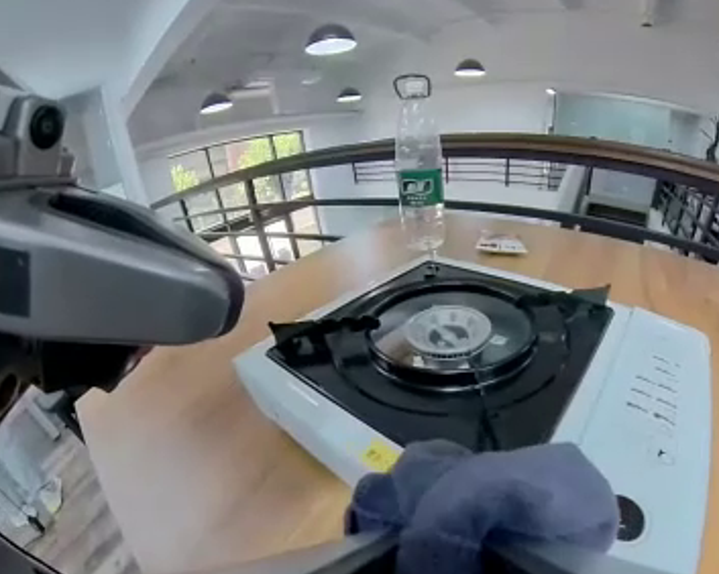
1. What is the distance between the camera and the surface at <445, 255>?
Roughly 611 mm from the viewpoint.
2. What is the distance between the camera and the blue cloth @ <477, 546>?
Roughly 64 mm from the viewpoint.
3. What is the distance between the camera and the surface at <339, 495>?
Roughly 195 mm from the viewpoint.
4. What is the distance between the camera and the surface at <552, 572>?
Roughly 42 mm from the viewpoint.
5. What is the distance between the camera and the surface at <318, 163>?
Roughly 1423 mm from the viewpoint.
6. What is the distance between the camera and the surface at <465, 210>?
Roughly 1054 mm from the viewpoint.
